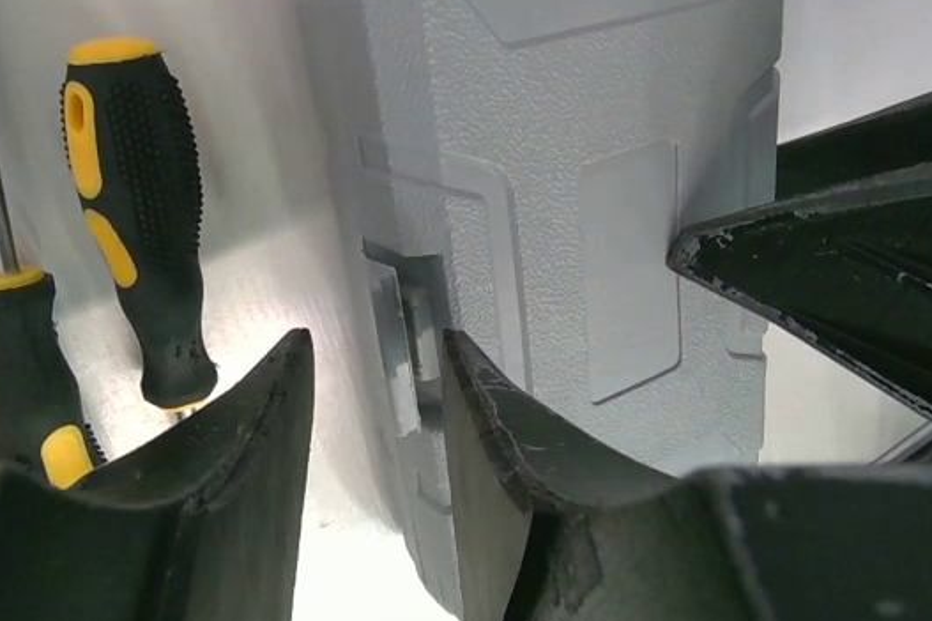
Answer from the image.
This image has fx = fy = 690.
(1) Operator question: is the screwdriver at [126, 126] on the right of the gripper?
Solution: No
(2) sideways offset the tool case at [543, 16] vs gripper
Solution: 3.5 cm right
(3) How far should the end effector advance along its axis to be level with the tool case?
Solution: Approximately 4.6 cm
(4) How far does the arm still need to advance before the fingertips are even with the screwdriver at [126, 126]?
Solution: Approximately 2.3 cm
